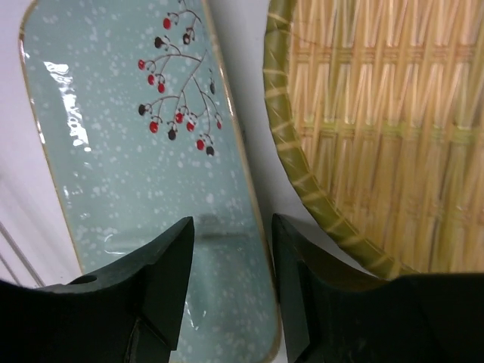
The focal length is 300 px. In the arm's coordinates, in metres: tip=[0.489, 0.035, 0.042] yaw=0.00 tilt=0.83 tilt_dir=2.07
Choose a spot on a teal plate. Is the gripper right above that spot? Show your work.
Teal plate: at (140, 132)
Going straight down, the gripper lands at: (236, 220)
Offset right in the image ≈ -0.062 m
Offset up in the image ≈ 0.044 m
Image right, in the arm's axes = (cos(yaw), sin(yaw)) = (cos(0.00), sin(0.00)) = (1.000, 0.000)
Image up, in the arm's axes = (-sin(yaw), cos(yaw)) = (0.000, 1.000)
Move = offset right · image right + offset up · image up = -0.062 · (1.000, 0.000) + 0.044 · (0.000, 1.000) = (-0.062, 0.044) m
New position = tip + move = (0.489, 0.035) + (-0.062, 0.044) = (0.427, 0.079) m
Distance to move = √((-0.062)² + 0.044²) = 0.076 m
Lined up (within 0.02 m)? 0.076 ≥ 0.02, so no
